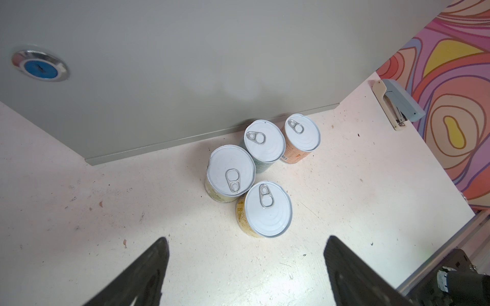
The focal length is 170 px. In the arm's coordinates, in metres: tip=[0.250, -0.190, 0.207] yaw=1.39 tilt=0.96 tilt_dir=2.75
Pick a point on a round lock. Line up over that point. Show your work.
Round lock: pixel (43, 63)
Going straight down, the gripper lands at: (208, 245)
Offset right in the picture ≈ -0.144 m
Offset up in the picture ≈ 0.112 m
Picture right, in the arm's axes = (cos(yaw), sin(yaw)) = (cos(1.39), sin(1.39)) = (0.180, 0.984)
Picture up, in the arm's axes = (-sin(yaw), cos(yaw)) = (-0.984, 0.180)
Move = offset right × picture right + offset up × picture up = -0.144 × (0.180, 0.984) + 0.112 × (-0.984, 0.180) = (-0.136, -0.122) m
Target = tip + move = (0.250, -0.190) + (-0.136, -0.122) = (0.114, -0.312) m
Distance to move = √((-0.136)² + (-0.122)²) = 0.183 m
Already lined up (within 0.02 m)? 0.183 ≥ 0.02, so no
